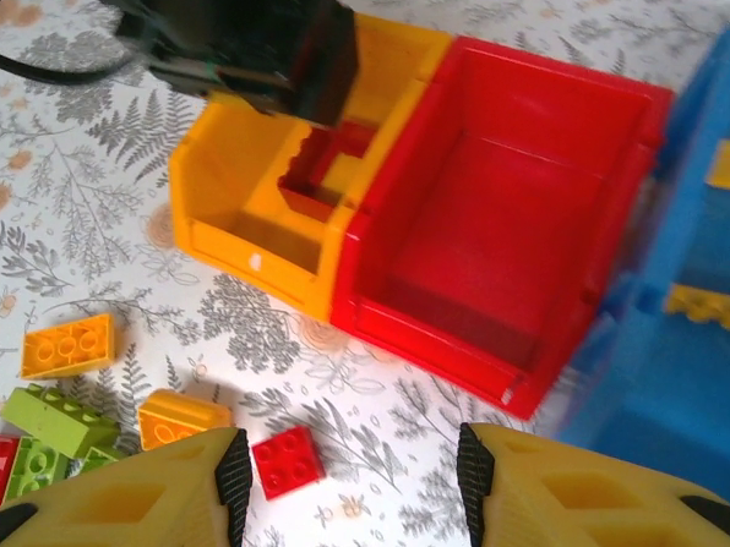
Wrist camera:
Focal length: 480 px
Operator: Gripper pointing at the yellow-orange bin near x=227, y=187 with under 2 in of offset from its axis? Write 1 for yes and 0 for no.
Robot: 0
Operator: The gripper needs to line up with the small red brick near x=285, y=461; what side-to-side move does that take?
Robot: 0.035 m left
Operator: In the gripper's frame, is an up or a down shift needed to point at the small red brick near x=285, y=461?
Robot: down
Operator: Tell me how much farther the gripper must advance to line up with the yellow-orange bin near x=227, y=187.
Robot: 0.250 m
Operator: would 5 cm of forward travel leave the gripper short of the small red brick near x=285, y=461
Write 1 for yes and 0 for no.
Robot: 1
